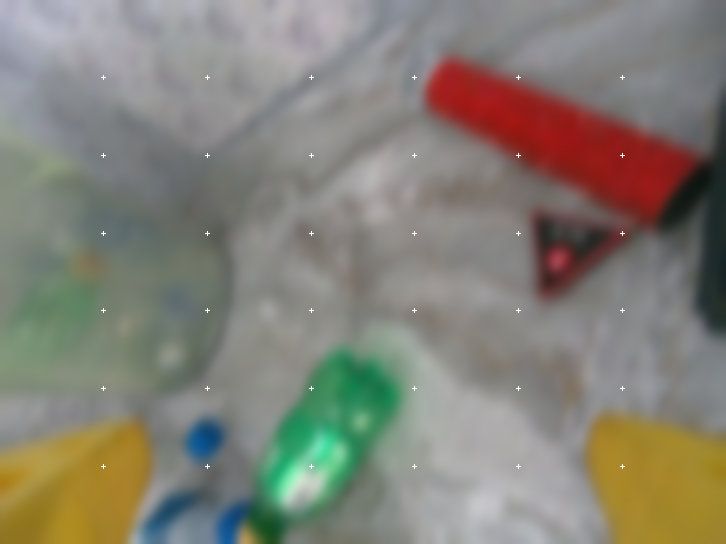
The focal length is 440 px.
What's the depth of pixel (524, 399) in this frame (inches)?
That's 10.0 inches.
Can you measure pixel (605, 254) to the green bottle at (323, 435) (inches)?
Best guess: 7.8 inches.
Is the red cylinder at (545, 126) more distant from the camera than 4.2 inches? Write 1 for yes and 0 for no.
1
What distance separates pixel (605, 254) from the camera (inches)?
The camera is 9.5 inches from pixel (605, 254).
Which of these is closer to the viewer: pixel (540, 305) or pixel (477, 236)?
Pixel (540, 305), it seems.
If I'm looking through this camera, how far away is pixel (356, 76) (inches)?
Its depth is about 17.9 inches.
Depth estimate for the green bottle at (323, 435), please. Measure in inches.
The green bottle at (323, 435) sits about 11.0 inches away.
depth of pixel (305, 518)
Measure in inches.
That's 11.6 inches.
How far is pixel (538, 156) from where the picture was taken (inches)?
It's roughly 10.1 inches from the lens.
